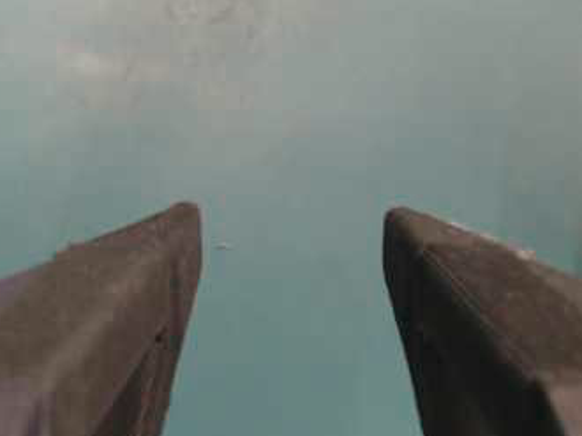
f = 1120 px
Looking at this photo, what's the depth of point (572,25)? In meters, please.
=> Around 0.34 m.
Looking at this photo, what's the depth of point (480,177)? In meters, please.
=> Around 0.31 m.
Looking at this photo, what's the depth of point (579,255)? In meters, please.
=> Around 0.30 m.
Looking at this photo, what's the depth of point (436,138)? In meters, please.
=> Around 0.32 m.
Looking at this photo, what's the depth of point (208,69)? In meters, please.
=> Around 0.32 m.
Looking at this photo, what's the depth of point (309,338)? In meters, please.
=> Around 0.29 m.
